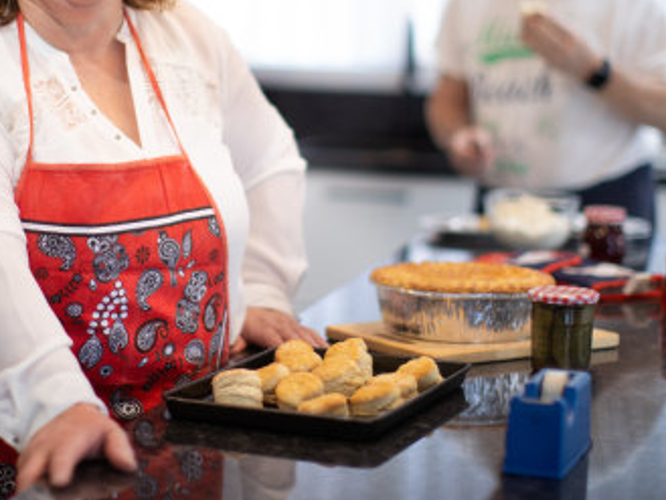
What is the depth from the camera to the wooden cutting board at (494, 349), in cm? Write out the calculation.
Edges: (327, 338), (619, 346)
Physical span across the line of sight: about 37.5 cm
Span in pixels = sqrt((619 - 327)^2 + (346 - 338)^2) = 292 px
Focal length: about 1380 px
Distance from the camera = focal length * physical span / span in pixels = 1380 * 37.5 / 292 = 177.2 cm
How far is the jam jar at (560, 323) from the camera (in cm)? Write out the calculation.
Edges: (563, 285), (563, 369)
Physical span across the line of sight: about 10.0 cm
Span in pixels = 369 - 285 = 84 px
Distance from the camera = focal length * physical span / span in pixels = 1380 * 10.0 / 84 = 164.3 cm
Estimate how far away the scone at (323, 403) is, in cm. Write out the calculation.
Edges: (297, 407), (350, 411)
Physical span across the line of sight: about 5.3 cm
Span in pixels = sqrt((350 - 297)^2 + (411 - 407)^2) = 53 px
Distance from the camera = focal length * physical span / span in pixels = 1380 * 5.3 / 53 = 138.0 cm
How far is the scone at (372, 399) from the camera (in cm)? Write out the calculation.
Edges: (351, 414), (396, 384)
Physical span across the line of sight: about 5.5 cm
Span in pixels = sqrt((396 - 351)^2 + (414 - 384)^2) = 54 px
Distance from the camera = focal length * physical span / span in pixels = 1380 * 5.5 / 54 = 140.6 cm
